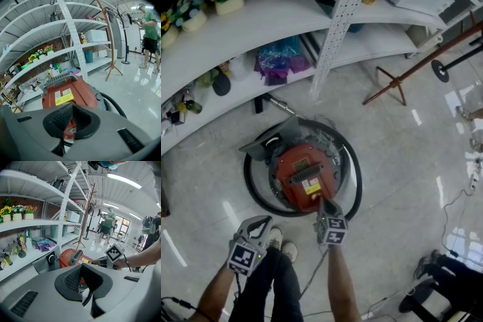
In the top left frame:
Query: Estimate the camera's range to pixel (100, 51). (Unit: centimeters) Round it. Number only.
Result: 155
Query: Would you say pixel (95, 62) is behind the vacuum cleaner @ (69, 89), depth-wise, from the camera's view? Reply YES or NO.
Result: YES.
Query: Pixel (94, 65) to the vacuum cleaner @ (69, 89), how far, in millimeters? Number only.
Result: 916
